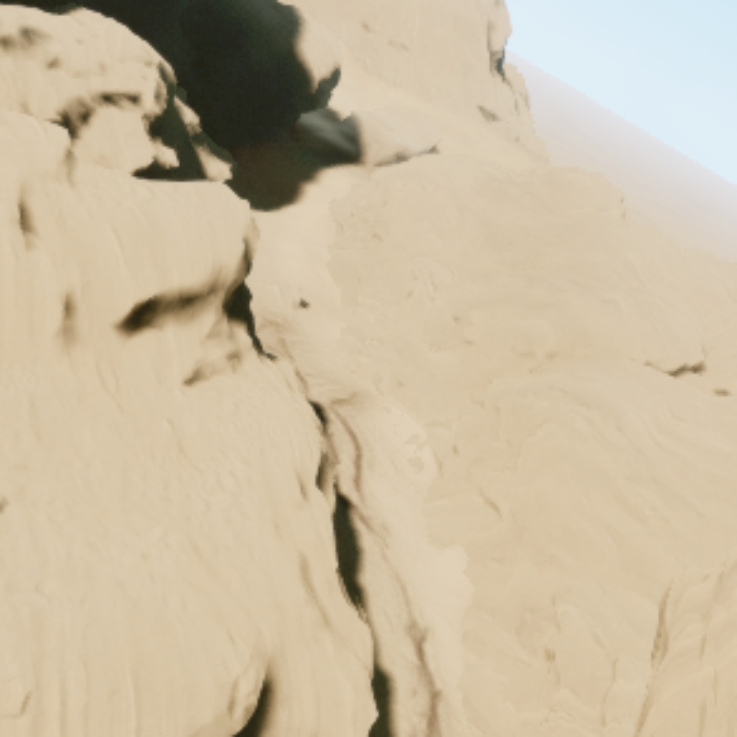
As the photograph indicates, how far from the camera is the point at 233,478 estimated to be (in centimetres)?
2785

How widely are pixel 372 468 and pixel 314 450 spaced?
12695 mm

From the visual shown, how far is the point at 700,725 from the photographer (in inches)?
671

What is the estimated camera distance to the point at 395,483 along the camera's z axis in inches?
1727

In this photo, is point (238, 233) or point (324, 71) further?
point (324, 71)

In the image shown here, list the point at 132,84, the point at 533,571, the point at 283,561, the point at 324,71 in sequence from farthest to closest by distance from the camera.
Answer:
the point at 324,71
the point at 132,84
the point at 533,571
the point at 283,561

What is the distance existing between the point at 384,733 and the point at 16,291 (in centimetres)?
1946

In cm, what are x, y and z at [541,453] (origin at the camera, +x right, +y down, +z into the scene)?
(808, 359, 3806)

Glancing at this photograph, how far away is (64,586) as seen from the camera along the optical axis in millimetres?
21262

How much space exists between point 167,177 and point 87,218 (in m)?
22.1

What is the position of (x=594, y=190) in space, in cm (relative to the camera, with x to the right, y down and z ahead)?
(1665, -1315, 5671)

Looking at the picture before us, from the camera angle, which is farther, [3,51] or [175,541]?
[3,51]

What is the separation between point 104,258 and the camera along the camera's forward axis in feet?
91.7

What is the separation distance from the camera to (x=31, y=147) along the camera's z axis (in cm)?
2809

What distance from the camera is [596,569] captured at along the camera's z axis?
116 ft

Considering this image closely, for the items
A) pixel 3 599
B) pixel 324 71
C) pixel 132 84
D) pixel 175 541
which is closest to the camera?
pixel 3 599

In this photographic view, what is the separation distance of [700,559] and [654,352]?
12.7 meters

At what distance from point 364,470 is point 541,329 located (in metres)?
12.3

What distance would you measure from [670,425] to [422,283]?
1965cm

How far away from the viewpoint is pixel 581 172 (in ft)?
190

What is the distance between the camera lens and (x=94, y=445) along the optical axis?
83.3 ft

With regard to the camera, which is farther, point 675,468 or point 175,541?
point 675,468

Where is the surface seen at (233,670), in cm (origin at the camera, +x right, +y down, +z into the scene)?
(-319, 716, 2266)
